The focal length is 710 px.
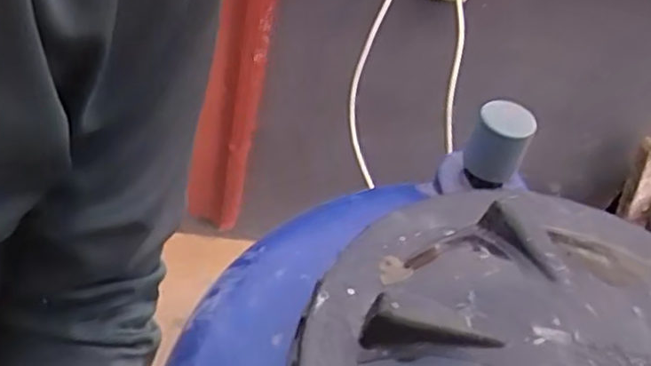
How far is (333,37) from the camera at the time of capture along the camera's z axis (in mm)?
1266

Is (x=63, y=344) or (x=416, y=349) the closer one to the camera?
(x=63, y=344)

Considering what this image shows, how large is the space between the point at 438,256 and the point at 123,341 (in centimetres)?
29.6

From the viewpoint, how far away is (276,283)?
63.9cm

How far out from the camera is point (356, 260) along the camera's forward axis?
0.595 meters

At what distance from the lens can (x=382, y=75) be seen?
124.5 centimetres

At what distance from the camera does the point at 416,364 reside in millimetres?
529

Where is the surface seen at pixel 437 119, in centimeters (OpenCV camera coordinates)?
(19.3, -11.0, 123.4)

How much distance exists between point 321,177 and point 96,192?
1.070 m

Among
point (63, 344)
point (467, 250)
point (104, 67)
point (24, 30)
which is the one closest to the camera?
point (24, 30)

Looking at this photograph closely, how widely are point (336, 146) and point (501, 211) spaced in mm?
730

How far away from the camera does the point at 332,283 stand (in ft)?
1.895

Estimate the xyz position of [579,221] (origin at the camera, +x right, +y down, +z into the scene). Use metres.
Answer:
(0.238, 0.036, 0.679)

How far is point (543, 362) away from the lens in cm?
49.9

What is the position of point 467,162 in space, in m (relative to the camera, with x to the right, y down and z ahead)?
(0.146, -0.022, 0.740)

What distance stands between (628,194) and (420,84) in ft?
1.768

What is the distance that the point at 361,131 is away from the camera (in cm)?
129.1

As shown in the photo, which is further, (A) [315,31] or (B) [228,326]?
(A) [315,31]

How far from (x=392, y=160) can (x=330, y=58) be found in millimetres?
215

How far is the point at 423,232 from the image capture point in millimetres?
638

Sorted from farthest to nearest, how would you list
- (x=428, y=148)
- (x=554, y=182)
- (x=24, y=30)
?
1. (x=554, y=182)
2. (x=428, y=148)
3. (x=24, y=30)

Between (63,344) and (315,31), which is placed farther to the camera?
(315,31)

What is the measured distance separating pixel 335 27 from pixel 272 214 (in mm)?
411
